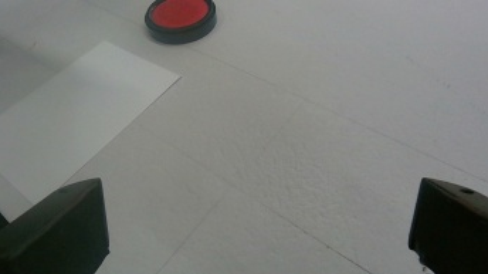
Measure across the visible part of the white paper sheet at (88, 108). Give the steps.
Actual size ≈ 14.5 cm
Endpoints: (0, 171), (151, 64)
Apparent size = √((151 − 0)² + (171 − 64)²) = 185 px
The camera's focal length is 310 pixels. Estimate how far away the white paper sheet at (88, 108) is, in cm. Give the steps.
Depth = focal length × actual size ÷ apparent size = 310 × 14.5 ÷ 185 = 24.3 cm
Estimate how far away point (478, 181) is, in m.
0.19
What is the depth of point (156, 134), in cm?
23.2
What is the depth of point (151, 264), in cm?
17.9
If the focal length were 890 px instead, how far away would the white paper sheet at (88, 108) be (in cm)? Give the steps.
Depth = focal length × actual size ÷ apparent size = 890 × 14.5 ÷ 185 = 69.8 cm
